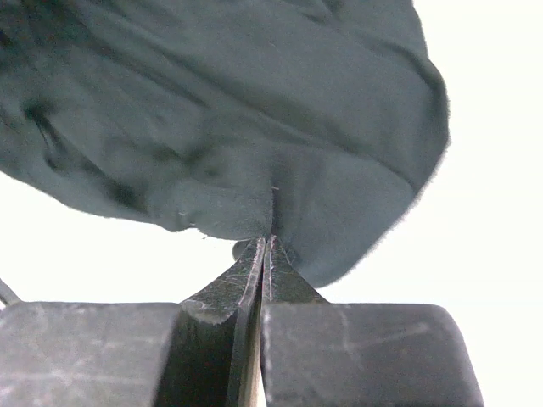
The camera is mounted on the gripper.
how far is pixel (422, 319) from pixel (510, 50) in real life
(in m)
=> 0.349 m.
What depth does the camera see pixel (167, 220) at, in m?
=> 0.283 m.
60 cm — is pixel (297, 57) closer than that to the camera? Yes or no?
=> Yes.
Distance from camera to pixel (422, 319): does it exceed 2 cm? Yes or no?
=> Yes.
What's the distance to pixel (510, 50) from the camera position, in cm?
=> 28.9 cm.
